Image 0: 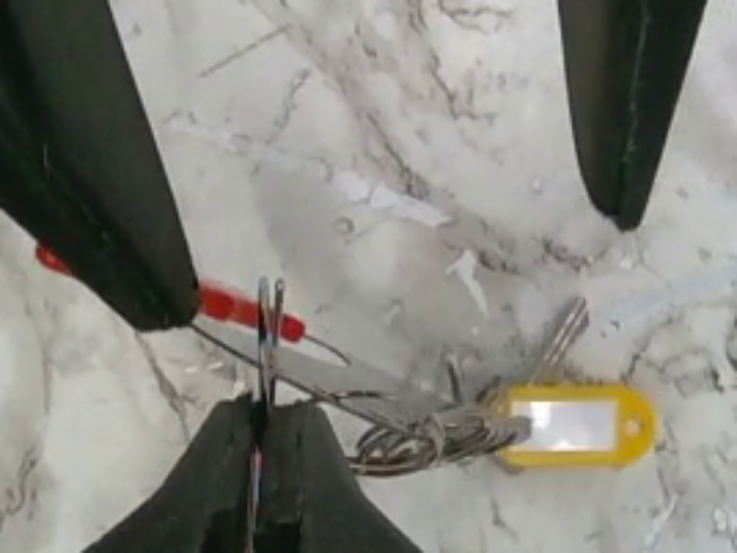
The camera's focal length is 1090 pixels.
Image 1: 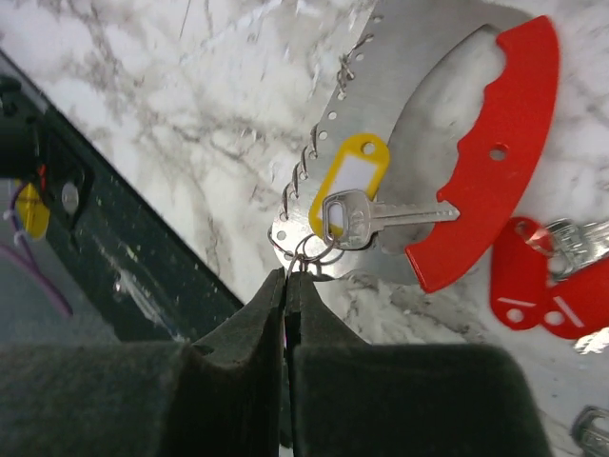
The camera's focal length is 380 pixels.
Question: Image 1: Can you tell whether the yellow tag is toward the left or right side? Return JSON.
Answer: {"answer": "left"}

